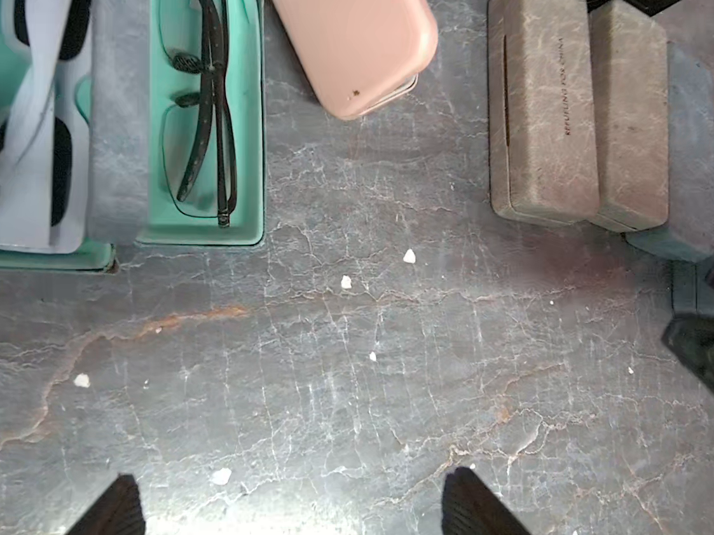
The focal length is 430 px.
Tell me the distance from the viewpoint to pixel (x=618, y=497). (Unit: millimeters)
About 353 mm from the camera.
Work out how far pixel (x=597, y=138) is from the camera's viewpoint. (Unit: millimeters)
I'd say 342 mm.
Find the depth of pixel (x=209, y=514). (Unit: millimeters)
Maybe 204 mm.
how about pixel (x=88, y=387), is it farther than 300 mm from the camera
no
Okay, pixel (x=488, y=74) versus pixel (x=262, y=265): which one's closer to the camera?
Pixel (x=262, y=265), I think.
